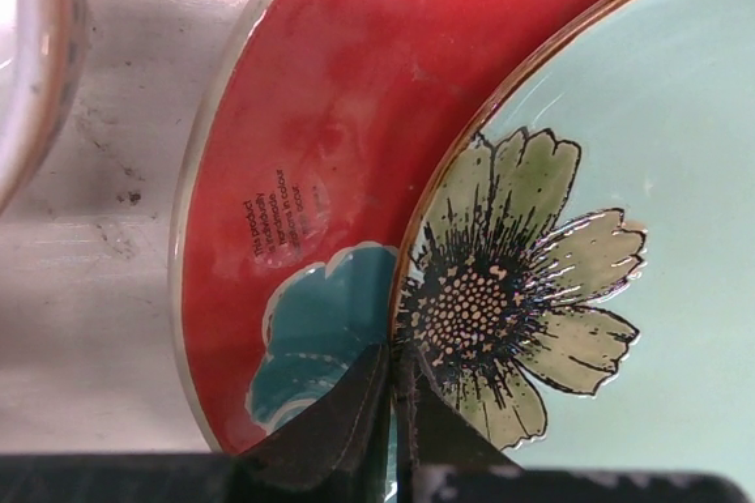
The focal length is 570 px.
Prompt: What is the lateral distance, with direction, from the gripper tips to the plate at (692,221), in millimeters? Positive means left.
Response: -81

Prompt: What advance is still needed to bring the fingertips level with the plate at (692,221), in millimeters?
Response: 33

